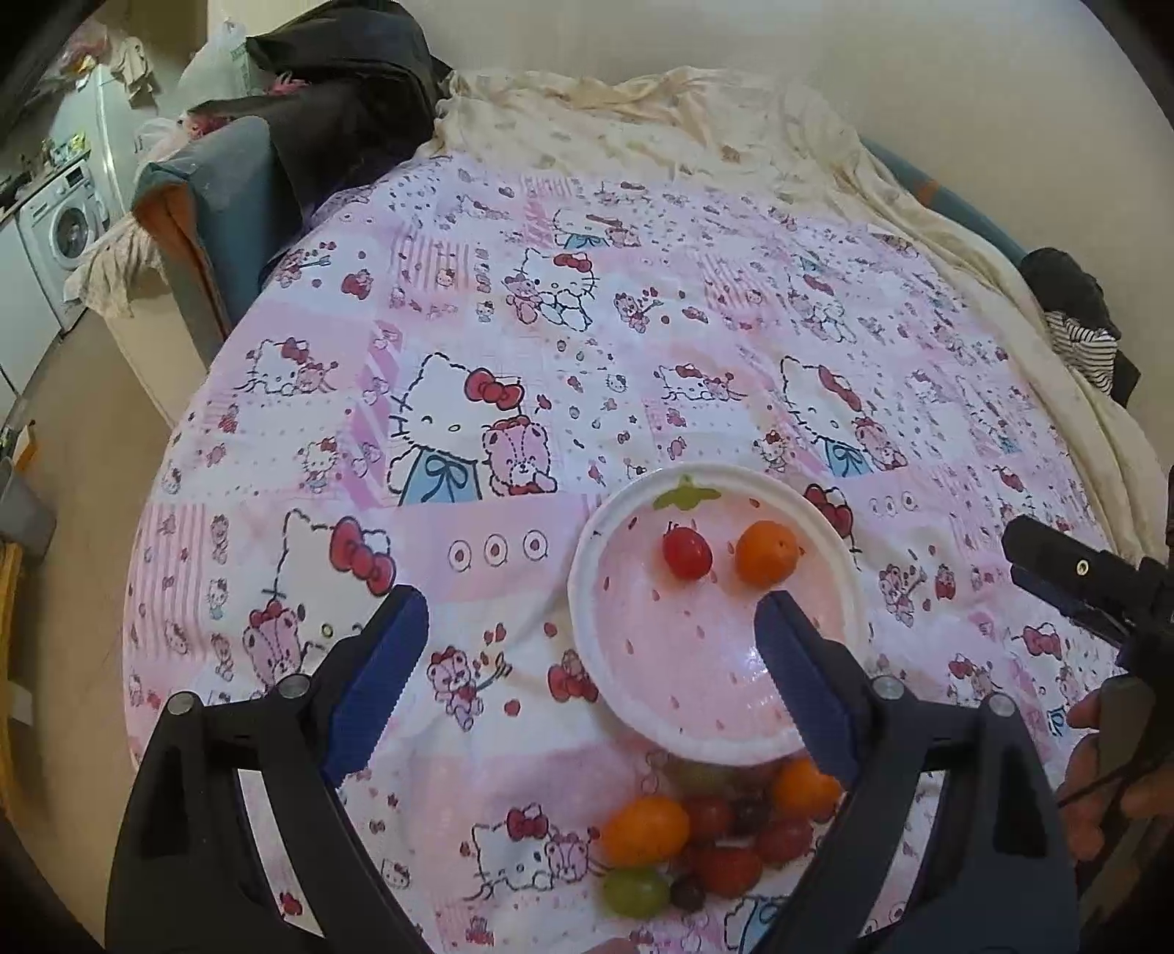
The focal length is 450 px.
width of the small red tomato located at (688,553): 3 cm.
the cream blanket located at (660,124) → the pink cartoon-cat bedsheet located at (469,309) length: 104 cm.
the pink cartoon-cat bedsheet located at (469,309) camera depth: 37 cm.
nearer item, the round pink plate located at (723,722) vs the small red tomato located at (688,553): The round pink plate.
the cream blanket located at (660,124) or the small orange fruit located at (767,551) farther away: The cream blanket.
